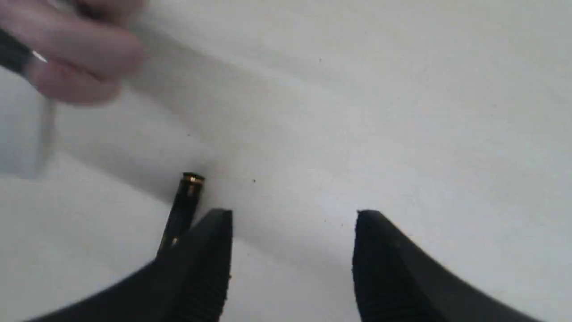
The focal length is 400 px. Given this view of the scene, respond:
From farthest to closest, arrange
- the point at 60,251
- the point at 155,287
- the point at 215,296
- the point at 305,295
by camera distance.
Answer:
the point at 60,251, the point at 305,295, the point at 215,296, the point at 155,287

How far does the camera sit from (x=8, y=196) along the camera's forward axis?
0.346 metres

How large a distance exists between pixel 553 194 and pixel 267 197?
0.211 meters

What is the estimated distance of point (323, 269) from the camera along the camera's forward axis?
30.2cm

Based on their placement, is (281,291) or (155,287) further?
(281,291)

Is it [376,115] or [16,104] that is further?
[16,104]

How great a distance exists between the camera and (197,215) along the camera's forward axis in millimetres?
321

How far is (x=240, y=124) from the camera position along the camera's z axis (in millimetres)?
332

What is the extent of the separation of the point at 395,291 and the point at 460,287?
0.041 ft

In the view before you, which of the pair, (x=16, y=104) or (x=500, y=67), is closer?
(x=500, y=67)

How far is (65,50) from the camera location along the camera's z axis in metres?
0.159

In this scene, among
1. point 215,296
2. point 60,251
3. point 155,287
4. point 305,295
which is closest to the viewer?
point 155,287

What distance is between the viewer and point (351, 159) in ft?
1.035

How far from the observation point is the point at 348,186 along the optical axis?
312 mm

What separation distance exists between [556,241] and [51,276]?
388mm

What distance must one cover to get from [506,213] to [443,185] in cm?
4.8

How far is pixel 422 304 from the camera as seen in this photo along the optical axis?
0.225 feet

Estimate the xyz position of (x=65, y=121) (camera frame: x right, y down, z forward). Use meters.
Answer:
(-0.194, -0.026, 0.353)

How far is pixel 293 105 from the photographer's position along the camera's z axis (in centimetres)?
33.0

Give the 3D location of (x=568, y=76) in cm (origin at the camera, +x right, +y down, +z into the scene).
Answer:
(21.7, -5.8, 30.8)

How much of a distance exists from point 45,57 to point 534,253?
1.053ft

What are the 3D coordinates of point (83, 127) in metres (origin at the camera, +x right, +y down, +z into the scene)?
(-0.176, -0.021, 0.350)

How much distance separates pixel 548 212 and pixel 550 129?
62mm
